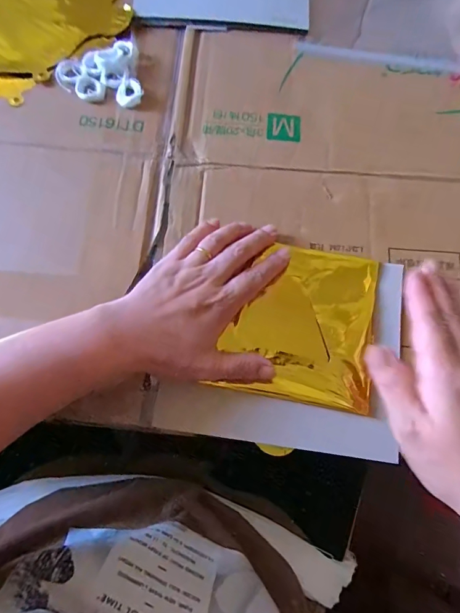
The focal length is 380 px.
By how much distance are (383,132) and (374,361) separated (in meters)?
0.25

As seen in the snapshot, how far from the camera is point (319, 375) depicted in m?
0.31

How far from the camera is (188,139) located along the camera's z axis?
14.92 inches

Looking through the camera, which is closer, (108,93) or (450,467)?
(450,467)

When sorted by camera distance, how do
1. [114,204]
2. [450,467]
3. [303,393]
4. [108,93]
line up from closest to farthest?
[450,467] → [303,393] → [114,204] → [108,93]

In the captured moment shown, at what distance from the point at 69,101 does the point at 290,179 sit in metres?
0.24

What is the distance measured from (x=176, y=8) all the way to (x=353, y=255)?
1.142ft

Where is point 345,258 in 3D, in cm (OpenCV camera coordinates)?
(10.3, -4.3, 34.1)

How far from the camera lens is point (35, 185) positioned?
358mm

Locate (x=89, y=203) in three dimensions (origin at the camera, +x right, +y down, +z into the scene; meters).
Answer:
(-0.131, -0.097, 0.357)

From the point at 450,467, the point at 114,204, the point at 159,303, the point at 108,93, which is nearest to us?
the point at 450,467

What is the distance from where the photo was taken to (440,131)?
0.38m

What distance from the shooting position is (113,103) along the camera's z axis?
15.28 inches

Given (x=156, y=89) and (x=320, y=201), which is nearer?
(x=320, y=201)

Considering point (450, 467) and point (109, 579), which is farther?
point (109, 579)

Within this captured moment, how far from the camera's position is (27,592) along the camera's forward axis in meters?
0.23

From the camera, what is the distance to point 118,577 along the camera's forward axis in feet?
0.94

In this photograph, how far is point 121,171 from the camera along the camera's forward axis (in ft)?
1.19

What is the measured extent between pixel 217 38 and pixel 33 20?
212 mm

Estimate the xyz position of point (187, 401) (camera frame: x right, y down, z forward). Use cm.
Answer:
(-3.5, 7.7, 31.2)

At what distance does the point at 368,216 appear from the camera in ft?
1.16

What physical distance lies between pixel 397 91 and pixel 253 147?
17.0 centimetres

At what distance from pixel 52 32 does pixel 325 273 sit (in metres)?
0.43
